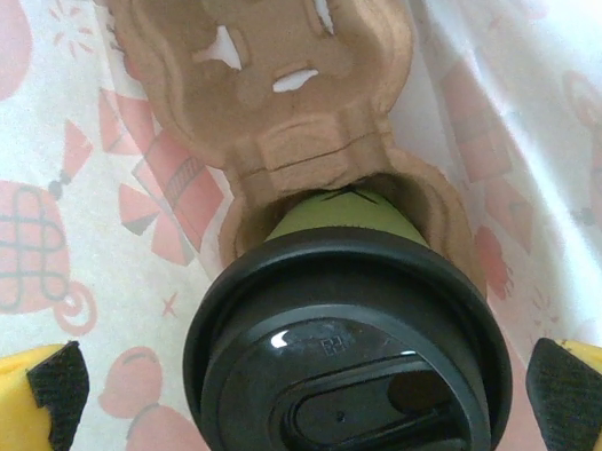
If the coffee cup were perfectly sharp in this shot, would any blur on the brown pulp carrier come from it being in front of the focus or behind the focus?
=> Behind the focus
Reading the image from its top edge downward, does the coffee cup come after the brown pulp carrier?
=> Yes
